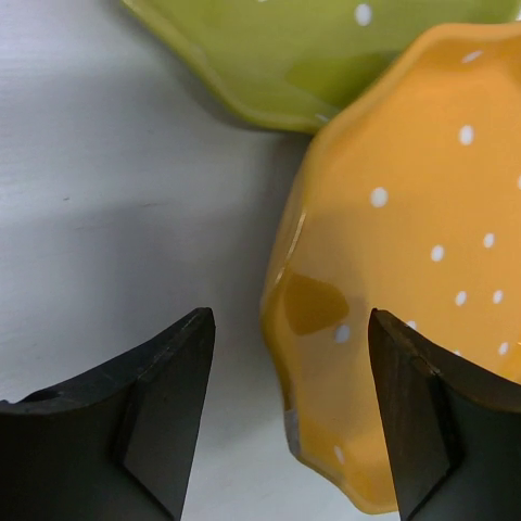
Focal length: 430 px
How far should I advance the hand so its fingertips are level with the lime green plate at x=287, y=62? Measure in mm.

65 millimetres from the fingertips.

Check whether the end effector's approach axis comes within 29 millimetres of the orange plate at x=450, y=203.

No.

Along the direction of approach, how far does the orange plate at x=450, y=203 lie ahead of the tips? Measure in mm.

50 millimetres forward.

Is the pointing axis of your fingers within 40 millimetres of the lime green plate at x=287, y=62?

No.

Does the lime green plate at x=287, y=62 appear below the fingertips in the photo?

No.

